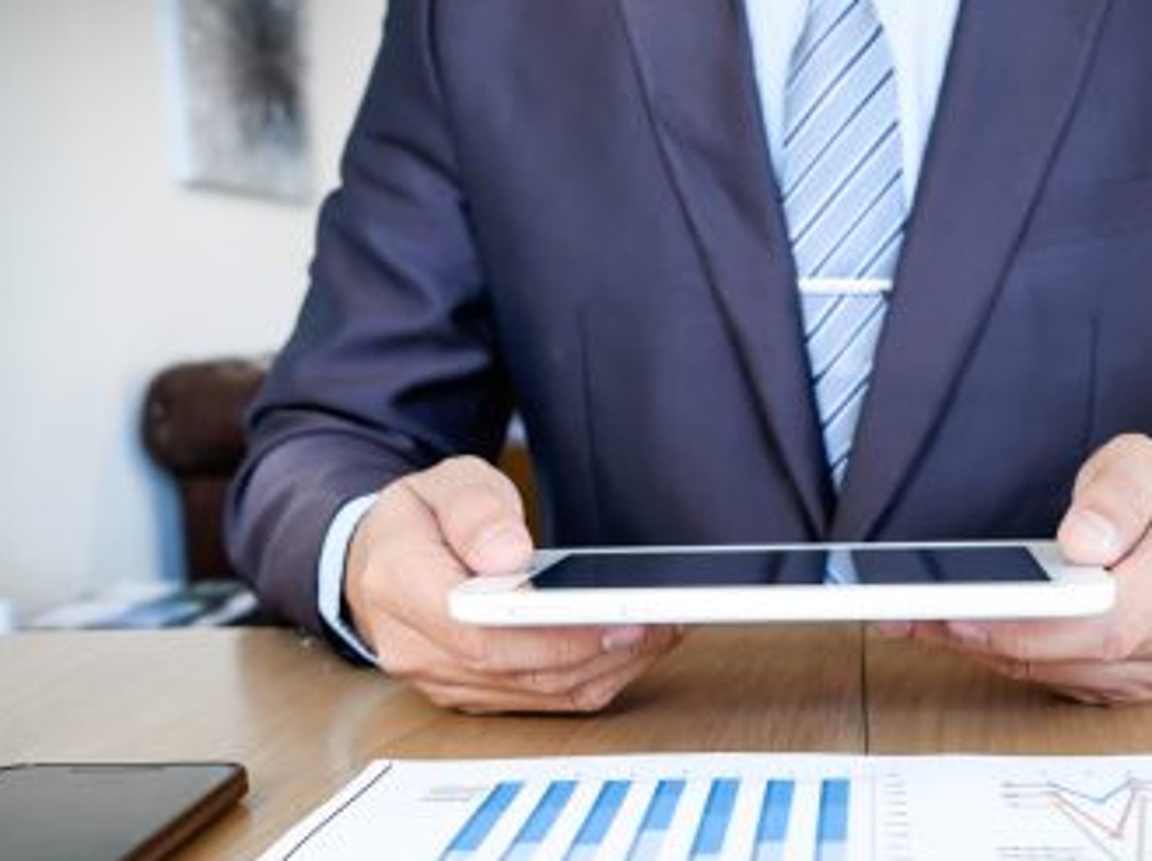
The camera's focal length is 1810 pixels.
Query: Give the depth of the white tablet relative to the camera. Roughly is fine.
Result: 46 centimeters
Query: What would the white tablet measure tip to tip? Roughly is fine.
Result: 17 centimeters
